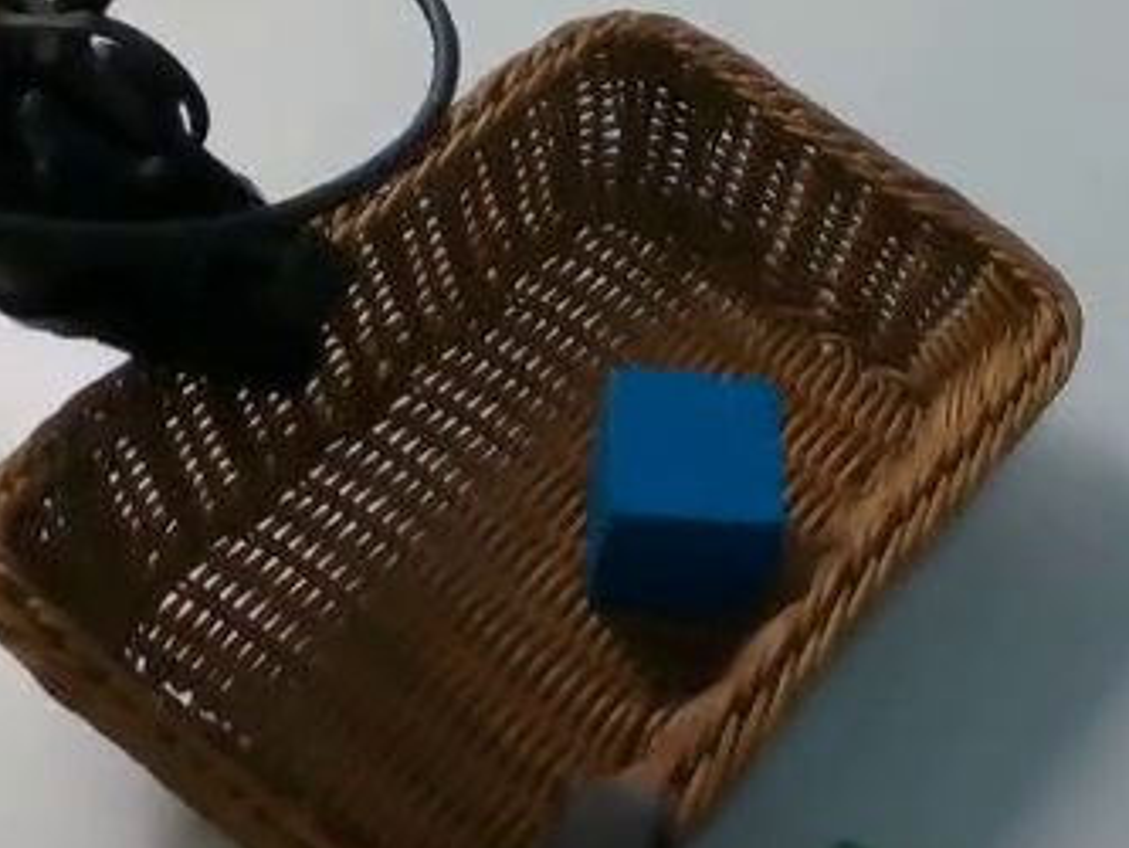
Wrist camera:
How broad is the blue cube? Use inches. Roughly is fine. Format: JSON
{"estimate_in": 2}

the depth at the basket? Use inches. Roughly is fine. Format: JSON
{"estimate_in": 25}

